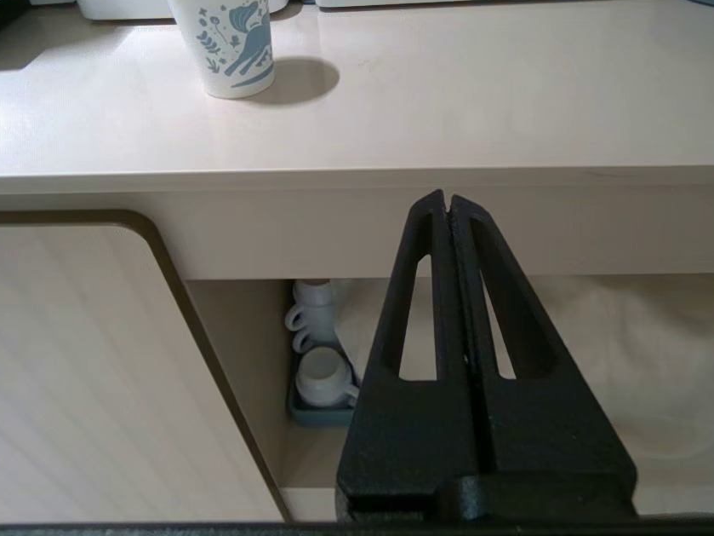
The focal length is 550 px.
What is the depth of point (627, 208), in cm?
35.5
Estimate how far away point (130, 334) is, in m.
0.441
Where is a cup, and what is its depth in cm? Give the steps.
Location: (325, 377)
Opposite edges: (324, 346), (327, 407)
Size in the image = sqrt((327 - 324)**2 + (407 - 346)**2) = 61 px
Physical size ~ 7.8 cm
Distance = focal length * physical size / size in the image = 550 * 7.8 / 61 = 70.3 cm
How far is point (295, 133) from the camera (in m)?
0.365
